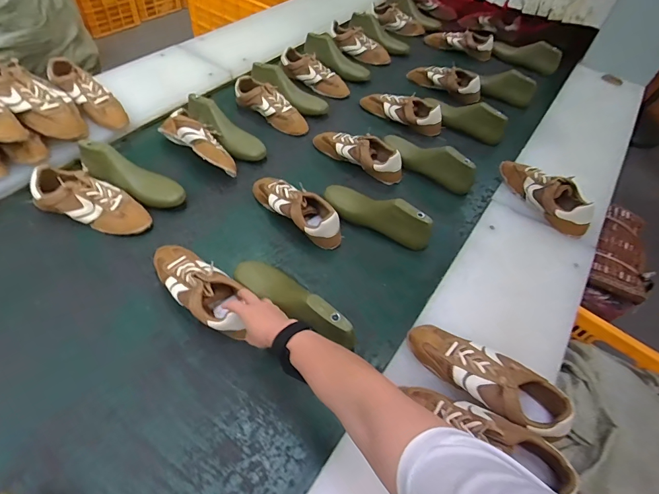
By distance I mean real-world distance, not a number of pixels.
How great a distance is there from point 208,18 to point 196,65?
0.886 metres

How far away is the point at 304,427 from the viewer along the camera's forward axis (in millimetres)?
604

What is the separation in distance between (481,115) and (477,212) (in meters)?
0.324

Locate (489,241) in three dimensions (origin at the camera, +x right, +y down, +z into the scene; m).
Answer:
(0.345, -0.012, 0.826)

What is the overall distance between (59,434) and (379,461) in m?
0.511

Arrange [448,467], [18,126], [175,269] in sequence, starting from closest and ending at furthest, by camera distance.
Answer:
1. [448,467]
2. [175,269]
3. [18,126]

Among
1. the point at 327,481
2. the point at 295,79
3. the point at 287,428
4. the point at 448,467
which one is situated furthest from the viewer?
the point at 295,79

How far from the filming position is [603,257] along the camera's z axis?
1056 mm

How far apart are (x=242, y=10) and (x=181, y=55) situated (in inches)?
31.24

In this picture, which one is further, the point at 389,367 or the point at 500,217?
the point at 500,217

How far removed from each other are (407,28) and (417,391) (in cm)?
156.0

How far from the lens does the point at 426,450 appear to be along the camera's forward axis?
11.88 inches

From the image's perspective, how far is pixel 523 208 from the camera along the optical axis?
35.89 inches

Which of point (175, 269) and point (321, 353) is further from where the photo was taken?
point (175, 269)

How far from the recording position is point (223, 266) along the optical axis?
0.795 metres

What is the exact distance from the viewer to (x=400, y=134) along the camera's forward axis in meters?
1.113

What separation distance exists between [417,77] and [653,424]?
1131mm

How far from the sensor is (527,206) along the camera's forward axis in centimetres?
91.3

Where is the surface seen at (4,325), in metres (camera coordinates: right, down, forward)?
(-0.568, 0.137, 0.670)

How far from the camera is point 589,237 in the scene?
0.870 meters

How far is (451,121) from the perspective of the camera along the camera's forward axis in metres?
1.168

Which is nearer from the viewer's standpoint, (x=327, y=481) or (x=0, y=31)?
(x=327, y=481)

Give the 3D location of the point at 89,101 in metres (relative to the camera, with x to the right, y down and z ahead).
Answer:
(-0.578, -0.351, 0.922)
